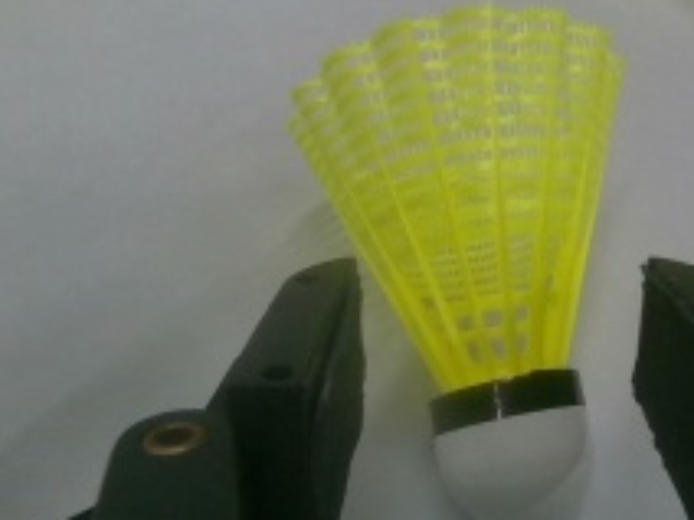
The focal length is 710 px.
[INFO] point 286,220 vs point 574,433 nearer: point 574,433
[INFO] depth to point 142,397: 5.1 in
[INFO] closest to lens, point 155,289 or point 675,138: point 155,289
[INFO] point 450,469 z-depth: 4.5 in
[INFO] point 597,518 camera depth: 5.0 in
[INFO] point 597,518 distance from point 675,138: 4.4 in
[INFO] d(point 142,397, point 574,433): 3.0 in
